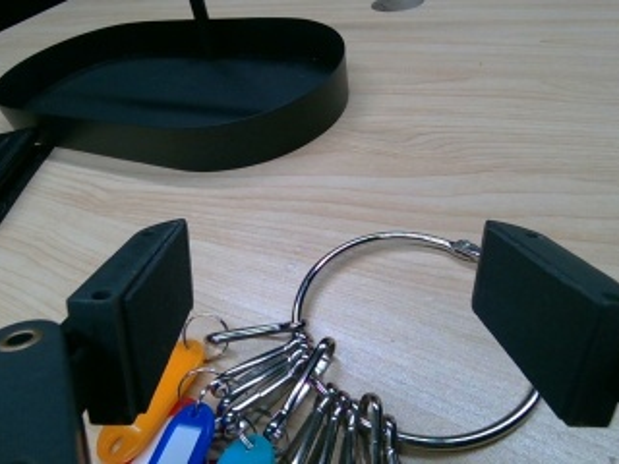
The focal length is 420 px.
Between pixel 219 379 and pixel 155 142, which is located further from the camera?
pixel 155 142

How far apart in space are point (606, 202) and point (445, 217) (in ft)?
0.221

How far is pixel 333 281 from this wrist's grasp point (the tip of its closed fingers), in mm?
63

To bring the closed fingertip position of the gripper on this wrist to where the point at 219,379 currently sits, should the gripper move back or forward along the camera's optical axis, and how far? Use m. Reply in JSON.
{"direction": "forward", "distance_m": 0.024}

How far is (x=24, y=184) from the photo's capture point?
264 millimetres

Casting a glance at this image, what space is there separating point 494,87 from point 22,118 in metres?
0.319

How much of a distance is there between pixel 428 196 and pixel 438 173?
1.8 cm

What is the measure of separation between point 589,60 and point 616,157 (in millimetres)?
105

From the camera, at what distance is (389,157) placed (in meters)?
0.229

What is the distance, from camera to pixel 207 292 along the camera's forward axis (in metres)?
0.179

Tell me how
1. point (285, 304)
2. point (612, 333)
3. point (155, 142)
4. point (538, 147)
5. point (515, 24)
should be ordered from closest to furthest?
point (612, 333) < point (285, 304) < point (538, 147) < point (155, 142) < point (515, 24)

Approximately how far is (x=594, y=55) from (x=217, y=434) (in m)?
0.312

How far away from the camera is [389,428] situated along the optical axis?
124 millimetres

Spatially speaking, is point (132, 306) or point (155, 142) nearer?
point (132, 306)

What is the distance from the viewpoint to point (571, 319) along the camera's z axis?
72 mm

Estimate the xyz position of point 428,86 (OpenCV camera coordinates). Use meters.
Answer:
(0.078, -0.096, 0.277)

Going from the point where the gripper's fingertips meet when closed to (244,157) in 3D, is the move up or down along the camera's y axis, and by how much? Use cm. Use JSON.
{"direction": "up", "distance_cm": 4.9}

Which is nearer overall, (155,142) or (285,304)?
(285,304)

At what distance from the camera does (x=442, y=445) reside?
12.2cm

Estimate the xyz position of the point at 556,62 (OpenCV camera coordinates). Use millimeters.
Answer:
(159, -109, 273)

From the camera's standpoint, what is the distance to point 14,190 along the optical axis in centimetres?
25.7

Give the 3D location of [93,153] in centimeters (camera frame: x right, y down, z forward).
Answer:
(-14.6, -5.3, 27.9)

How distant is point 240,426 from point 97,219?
0.509 feet

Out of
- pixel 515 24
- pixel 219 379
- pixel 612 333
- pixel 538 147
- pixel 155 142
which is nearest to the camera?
pixel 612 333

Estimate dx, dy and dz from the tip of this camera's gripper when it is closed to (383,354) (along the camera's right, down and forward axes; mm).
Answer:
(20, 37, 35)

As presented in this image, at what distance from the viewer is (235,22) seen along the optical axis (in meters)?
0.339

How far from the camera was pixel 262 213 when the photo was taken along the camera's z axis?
0.211 m
